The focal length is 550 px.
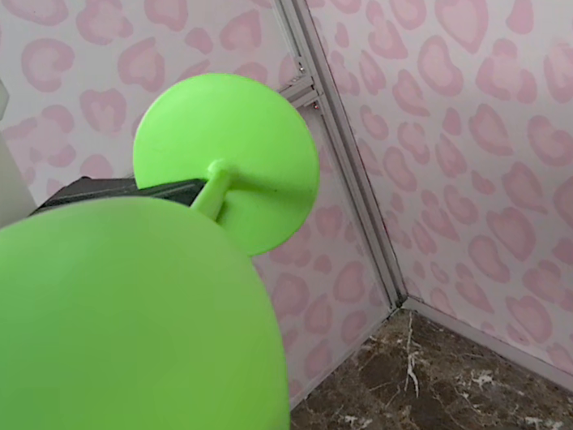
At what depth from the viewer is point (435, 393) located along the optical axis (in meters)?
0.760

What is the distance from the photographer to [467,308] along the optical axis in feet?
2.748

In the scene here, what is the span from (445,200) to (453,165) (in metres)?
0.068

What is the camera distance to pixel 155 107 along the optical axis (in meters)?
0.211

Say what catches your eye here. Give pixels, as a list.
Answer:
- bowl wall [63, 335]

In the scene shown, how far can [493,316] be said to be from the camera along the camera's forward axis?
78.7cm

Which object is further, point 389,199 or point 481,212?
point 389,199

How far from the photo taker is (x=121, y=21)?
70.3cm

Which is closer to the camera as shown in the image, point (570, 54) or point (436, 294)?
point (570, 54)

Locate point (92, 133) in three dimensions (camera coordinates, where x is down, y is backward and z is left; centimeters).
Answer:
(-9.9, -71.7, 23.5)

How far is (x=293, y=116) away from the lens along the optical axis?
21.4 centimetres

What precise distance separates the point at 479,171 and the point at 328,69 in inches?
11.21

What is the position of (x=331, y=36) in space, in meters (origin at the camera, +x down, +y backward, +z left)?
(-0.244, -0.770, -0.069)

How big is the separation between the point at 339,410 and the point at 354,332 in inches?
7.28

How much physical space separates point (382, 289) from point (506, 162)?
0.424m

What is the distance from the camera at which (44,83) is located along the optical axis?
2.237 ft

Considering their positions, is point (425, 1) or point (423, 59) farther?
point (423, 59)

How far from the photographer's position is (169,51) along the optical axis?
73.6 cm
